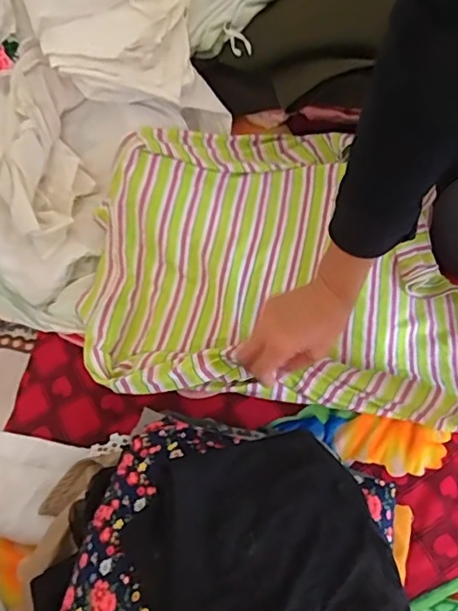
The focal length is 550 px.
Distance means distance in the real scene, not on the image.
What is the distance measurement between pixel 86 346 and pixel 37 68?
1.181 ft

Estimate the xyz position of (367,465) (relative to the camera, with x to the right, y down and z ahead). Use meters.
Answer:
(0.156, 0.180, 0.590)

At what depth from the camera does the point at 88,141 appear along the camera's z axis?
765 mm

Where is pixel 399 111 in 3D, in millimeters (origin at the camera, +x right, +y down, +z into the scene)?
(123, -137, 393)

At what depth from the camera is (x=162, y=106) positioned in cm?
74.3

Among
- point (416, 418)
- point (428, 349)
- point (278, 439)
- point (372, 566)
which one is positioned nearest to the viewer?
point (372, 566)

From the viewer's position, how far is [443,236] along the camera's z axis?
2.234 feet

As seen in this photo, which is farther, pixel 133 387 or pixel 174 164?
pixel 174 164

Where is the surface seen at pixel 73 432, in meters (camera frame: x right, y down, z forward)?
(-0.178, 0.150, 0.650)

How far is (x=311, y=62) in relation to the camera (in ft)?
2.251

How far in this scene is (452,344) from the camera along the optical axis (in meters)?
0.665

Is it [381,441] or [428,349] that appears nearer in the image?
[381,441]

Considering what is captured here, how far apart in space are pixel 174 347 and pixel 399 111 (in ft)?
1.235

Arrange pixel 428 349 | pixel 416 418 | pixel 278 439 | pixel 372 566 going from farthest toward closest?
pixel 428 349 > pixel 416 418 > pixel 278 439 > pixel 372 566

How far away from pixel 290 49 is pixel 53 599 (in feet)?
2.126

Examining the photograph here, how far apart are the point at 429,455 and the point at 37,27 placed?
0.681 metres

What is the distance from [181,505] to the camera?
40.0 centimetres

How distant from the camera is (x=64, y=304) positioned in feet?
2.392

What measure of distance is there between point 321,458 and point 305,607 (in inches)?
4.48

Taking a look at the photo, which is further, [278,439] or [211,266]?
[211,266]

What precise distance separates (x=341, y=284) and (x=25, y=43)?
1.748 feet

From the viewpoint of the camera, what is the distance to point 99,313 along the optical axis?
0.681 metres

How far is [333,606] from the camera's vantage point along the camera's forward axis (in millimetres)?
378
